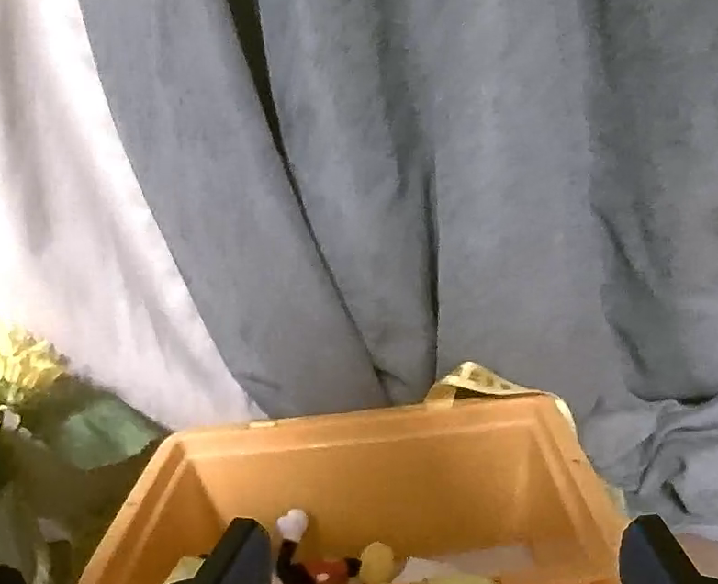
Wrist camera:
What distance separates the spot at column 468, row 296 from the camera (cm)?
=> The depth is 38.0 cm.
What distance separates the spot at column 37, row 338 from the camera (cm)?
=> The depth is 41.4 cm.
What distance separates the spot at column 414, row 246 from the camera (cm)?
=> The depth is 39.4 cm.
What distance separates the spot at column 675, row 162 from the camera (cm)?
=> The depth is 32.7 cm.
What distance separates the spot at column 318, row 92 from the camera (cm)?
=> The depth is 34.6 cm.
